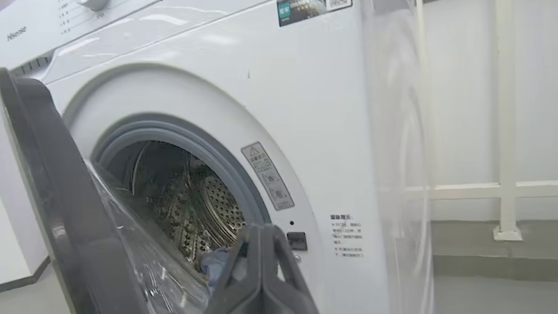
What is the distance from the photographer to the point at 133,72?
0.398 m

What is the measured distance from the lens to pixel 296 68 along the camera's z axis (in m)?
0.317

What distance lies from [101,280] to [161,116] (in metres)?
0.235

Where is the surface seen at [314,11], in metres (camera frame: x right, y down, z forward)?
(0.029, -0.120, 0.298)

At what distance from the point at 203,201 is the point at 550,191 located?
91.4 centimetres

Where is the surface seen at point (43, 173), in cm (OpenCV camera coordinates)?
(-14.4, 1.0, 20.2)

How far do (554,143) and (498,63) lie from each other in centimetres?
26.3

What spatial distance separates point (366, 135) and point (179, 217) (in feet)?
1.455

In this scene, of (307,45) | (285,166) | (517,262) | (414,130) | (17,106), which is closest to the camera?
(17,106)

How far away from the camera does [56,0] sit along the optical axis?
0.431 meters

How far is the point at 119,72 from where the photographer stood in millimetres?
403

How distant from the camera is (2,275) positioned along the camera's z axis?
4.540ft

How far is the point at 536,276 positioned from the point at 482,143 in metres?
0.370

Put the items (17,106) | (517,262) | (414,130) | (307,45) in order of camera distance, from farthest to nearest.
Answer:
(517,262) → (414,130) → (307,45) → (17,106)

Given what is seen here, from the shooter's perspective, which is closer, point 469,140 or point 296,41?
point 296,41

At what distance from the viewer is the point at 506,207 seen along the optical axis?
3.299ft

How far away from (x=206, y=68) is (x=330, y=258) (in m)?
0.225

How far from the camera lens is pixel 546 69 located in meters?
0.947

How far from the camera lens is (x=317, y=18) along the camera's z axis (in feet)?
0.981

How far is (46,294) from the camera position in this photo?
1.320 meters

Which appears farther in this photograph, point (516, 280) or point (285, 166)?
point (516, 280)

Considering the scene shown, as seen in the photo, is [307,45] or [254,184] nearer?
[307,45]

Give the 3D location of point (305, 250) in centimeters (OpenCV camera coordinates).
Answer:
(2.8, 9.9, 37.1)
